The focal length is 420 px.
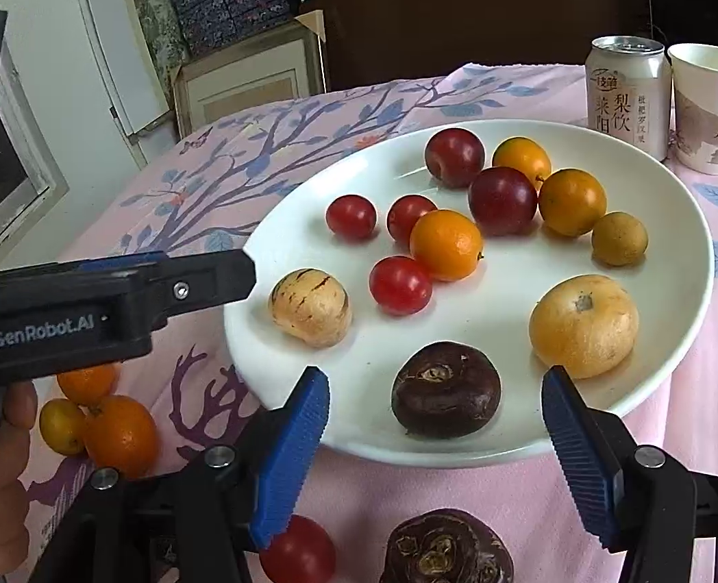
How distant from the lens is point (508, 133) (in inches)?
10.78

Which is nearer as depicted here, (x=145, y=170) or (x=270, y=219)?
(x=270, y=219)

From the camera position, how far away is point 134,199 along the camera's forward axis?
498mm

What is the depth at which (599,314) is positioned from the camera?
133 mm

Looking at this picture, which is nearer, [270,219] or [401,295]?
[401,295]

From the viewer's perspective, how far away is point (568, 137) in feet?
0.802

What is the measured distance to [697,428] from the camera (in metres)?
0.119

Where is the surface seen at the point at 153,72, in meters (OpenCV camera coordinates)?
(-0.792, -0.765, 1.263)

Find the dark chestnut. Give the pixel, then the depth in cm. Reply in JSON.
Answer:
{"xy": [445, 390], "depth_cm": 14.6}

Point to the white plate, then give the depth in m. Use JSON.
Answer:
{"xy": [695, 239], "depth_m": 0.146}

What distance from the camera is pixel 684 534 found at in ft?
0.147

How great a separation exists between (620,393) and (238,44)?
4.482ft

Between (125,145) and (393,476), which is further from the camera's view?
(125,145)

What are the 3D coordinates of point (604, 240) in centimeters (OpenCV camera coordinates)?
(11.8, -2.4, 17.8)

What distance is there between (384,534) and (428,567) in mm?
34

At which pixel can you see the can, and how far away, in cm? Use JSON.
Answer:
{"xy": [627, 95], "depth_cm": 21.0}

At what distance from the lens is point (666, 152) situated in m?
0.233

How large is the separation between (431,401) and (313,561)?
0.239ft

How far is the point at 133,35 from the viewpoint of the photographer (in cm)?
113.8

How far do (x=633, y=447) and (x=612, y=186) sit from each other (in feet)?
0.641
